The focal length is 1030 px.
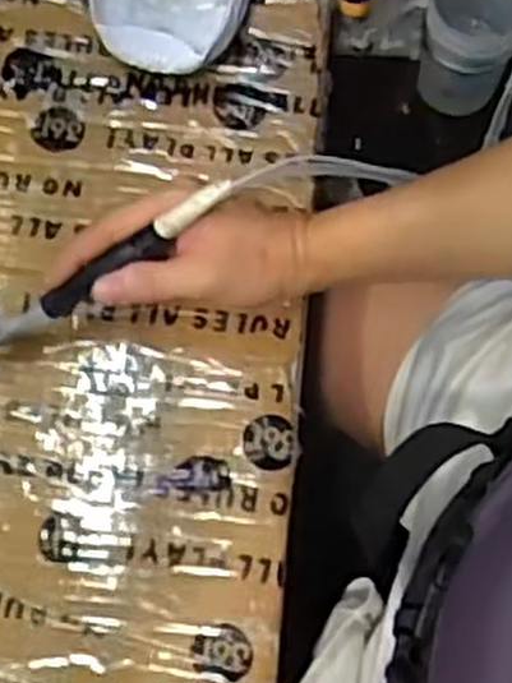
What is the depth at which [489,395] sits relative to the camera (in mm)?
643

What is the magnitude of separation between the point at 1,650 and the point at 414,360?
322 millimetres

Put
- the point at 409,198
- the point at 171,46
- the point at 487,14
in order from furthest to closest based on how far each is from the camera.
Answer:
the point at 487,14, the point at 171,46, the point at 409,198

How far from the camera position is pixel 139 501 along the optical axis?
1.931ft

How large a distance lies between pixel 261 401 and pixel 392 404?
0.14 m

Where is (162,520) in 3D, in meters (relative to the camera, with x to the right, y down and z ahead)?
(-0.052, 0.099, 0.587)

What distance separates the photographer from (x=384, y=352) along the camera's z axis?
78.4 cm

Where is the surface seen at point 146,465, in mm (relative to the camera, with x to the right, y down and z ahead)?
(-62, 70, 595)

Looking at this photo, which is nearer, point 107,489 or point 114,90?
point 107,489

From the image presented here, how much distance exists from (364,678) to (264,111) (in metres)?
0.35

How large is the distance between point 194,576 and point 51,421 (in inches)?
4.74

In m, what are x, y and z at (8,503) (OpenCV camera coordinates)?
(-0.139, 0.090, 0.590)

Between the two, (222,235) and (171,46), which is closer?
(222,235)

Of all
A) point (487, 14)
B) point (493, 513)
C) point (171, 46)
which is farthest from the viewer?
point (487, 14)

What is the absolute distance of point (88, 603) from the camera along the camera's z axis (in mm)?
578

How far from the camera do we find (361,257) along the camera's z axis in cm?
56.2

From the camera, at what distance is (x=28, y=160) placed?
0.64 m

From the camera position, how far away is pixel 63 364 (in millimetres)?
609

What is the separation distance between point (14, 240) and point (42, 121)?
8.2 centimetres

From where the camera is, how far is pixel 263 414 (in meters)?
0.60

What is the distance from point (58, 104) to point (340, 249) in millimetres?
220

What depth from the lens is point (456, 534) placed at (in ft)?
1.61

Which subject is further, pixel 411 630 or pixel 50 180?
pixel 50 180
